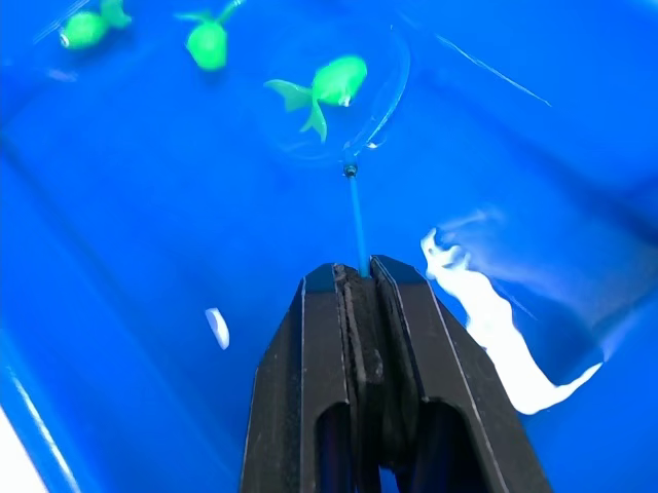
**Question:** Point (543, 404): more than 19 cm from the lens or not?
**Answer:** no

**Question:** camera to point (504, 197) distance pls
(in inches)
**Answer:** It's about 6 in away.

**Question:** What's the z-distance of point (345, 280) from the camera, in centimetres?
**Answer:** Somewhere near 8 cm.

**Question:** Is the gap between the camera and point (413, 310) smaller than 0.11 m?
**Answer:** yes

